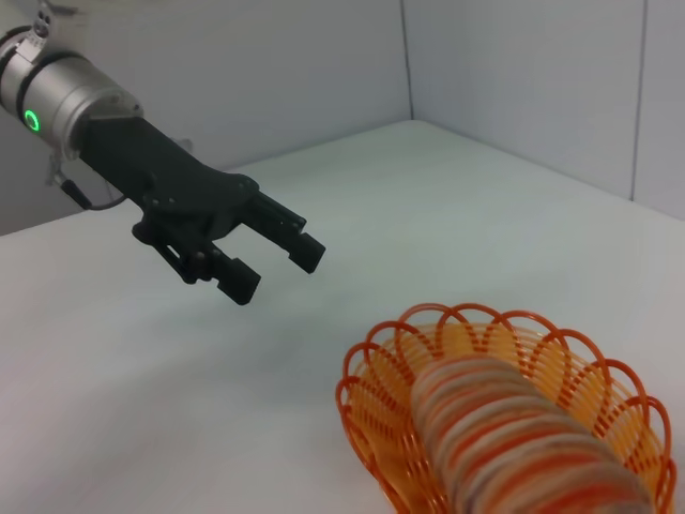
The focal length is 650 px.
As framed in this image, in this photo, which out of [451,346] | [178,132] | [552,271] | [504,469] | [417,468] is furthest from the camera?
[178,132]

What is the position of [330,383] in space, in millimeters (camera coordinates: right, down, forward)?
(-12, 78, 402)

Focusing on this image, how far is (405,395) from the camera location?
37.0cm

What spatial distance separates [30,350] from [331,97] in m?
0.46

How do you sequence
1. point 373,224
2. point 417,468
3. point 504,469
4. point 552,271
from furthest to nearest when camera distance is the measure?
1. point 373,224
2. point 552,271
3. point 417,468
4. point 504,469

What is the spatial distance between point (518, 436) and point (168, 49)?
1.978 feet

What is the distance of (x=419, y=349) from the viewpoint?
1.263 feet

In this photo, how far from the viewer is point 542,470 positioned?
234 millimetres

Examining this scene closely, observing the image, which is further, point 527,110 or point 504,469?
point 527,110

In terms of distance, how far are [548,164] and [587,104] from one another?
0.284ft

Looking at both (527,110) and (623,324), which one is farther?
(527,110)

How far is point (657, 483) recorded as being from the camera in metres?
0.26

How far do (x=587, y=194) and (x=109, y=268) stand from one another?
437mm

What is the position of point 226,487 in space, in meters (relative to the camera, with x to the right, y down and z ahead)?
(-0.064, 0.120, 0.341)

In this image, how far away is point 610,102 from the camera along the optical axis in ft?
1.75

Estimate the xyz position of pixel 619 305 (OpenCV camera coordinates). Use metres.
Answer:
(0.177, 0.031, 0.428)

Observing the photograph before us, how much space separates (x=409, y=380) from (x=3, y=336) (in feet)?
1.12

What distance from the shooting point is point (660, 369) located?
36.8 cm

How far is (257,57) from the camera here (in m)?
0.75

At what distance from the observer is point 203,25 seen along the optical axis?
0.71m

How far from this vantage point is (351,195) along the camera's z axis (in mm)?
664

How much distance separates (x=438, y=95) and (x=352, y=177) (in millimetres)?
163

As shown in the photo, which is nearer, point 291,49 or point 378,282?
point 378,282
